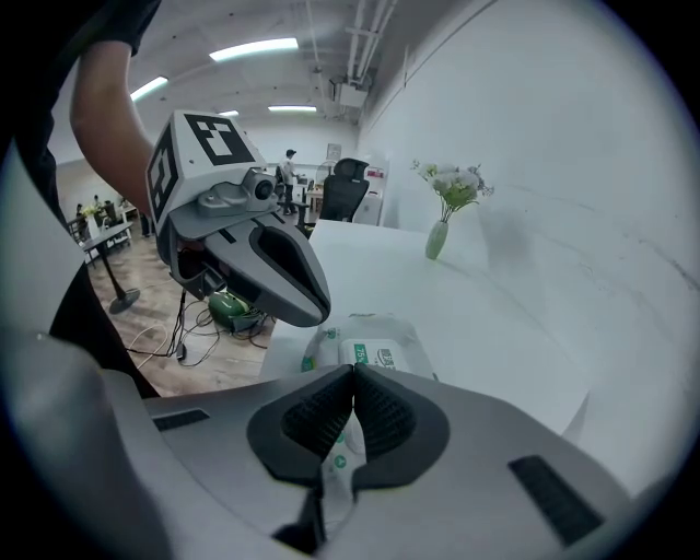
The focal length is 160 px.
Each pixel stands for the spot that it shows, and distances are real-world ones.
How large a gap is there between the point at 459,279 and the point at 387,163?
6.480 feet

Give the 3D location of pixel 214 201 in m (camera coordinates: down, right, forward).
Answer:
(-0.058, -0.099, 0.094)

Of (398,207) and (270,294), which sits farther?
(398,207)

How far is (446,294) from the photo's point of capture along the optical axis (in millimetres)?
386

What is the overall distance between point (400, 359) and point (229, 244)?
185mm

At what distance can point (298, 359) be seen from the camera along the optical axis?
0.193 metres

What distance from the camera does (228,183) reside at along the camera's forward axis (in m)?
0.104

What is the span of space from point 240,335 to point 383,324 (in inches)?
55.64

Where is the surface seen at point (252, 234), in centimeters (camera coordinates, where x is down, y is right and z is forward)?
(-3.8, -8.0, 12.0)

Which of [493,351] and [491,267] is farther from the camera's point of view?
[491,267]

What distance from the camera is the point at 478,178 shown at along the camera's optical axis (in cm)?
37.3

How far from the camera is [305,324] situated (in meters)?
0.130

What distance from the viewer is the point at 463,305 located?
0.356 metres

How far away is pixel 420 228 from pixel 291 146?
560.3 cm

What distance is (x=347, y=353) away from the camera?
157mm

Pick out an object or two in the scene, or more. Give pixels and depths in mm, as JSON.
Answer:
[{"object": "pack", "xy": [377, 348], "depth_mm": 166}]

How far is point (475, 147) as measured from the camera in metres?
0.551
